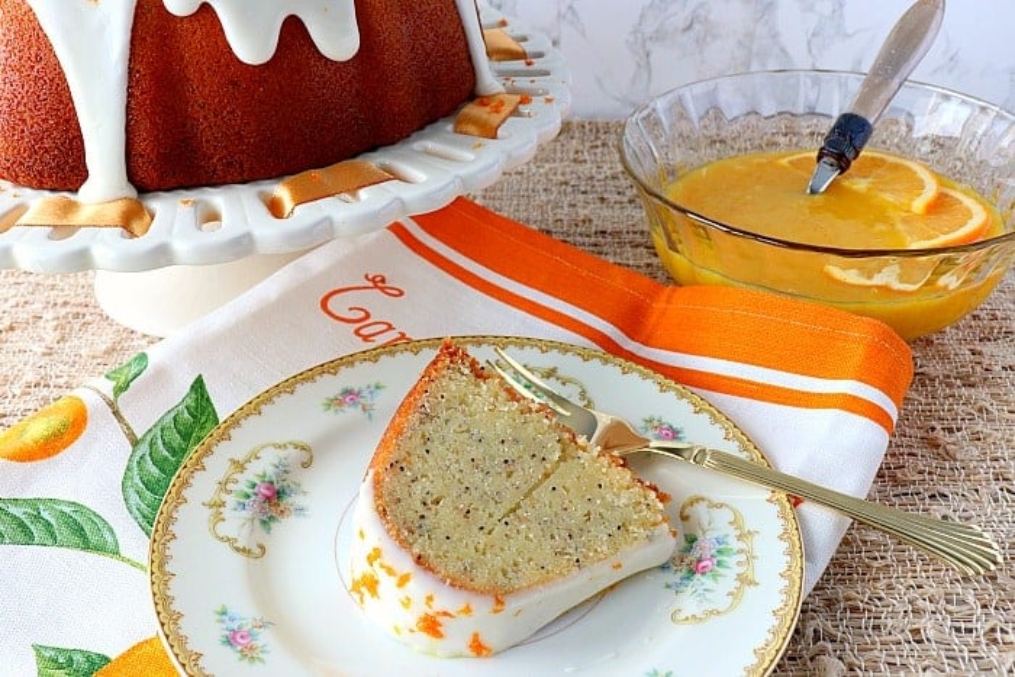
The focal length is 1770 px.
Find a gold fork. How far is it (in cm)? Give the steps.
Position in the image: (859, 509)
Endpoints: (493, 366), (998, 561)
Apparent span = √((998 - 493)² + (561 - 366)²) = 541 px
Actual span ≈ 17.1 cm
Distance = focal length × actual span / apparent span = 1770 × 17.1 / 541 = 55.9 cm
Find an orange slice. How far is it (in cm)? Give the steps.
Position in the image: (882, 179)
Endpoints: (783, 158), (938, 192)
Apparent span = √((938 - 783)² + (192 - 158)²) = 159 px
Actual span ≈ 6.4 cm
Distance = focal length × actual span / apparent span = 1770 × 6.4 / 159 = 71.2 cm
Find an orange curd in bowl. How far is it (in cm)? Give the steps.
Position in the image: (835, 223)
Endpoints: (650, 215), (1001, 270)
Apparent span = √((1001 - 650)² + (270 - 215)²) = 355 px
Actual span ≈ 13.7 cm
Distance = focal length × actual span / apparent span = 1770 × 13.7 / 355 = 68.3 cm
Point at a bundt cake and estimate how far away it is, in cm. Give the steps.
Position in the image: (492, 515)
Endpoints: (355, 512), (669, 524)
Apparent span = √((669 - 355)² + (524 - 512)²) = 314 px
Actual span ≈ 9.6 cm
Distance = focal length × actual span / apparent span = 1770 × 9.6 / 314 = 54.1 cm
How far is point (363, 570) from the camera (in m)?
0.53
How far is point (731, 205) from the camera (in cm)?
70.8
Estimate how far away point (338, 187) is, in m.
0.61
